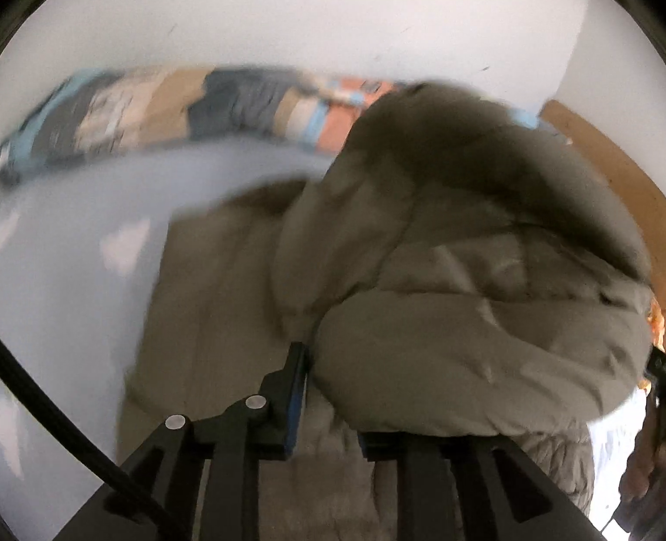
Q: What's the distance between the spot at (353, 456) and the spot at (337, 454) (m)? Answer in JSON.
A: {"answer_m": 0.012}
Q: Range to the spot at (337, 454) (m)? Answer in JSON.
A: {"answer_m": 0.145}
Q: Quick one: depth of the spot at (139, 276) (m)? Answer in JSON.
A: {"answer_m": 0.236}
Q: Who's closer to the camera, the spot at (329, 67) or the spot at (353, 456)? Answer in JSON.
A: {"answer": "spot at (353, 456)"}
Q: distance camera the spot at (280, 173)
(in m) Answer in JSON.
A: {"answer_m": 0.420}
Q: Length of the straight line joining the spot at (190, 169) and the spot at (130, 310) (m)? Answer in JSON.
A: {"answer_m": 0.277}
Q: Is the spot at (130, 310) or the spot at (190, 169) the nearer one? Answer in JSON.
A: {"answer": "spot at (130, 310)"}
Q: Please determine how far apart the spot at (329, 67) and the spot at (280, 173) are. (in m) Answer in JSON.
A: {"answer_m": 0.615}
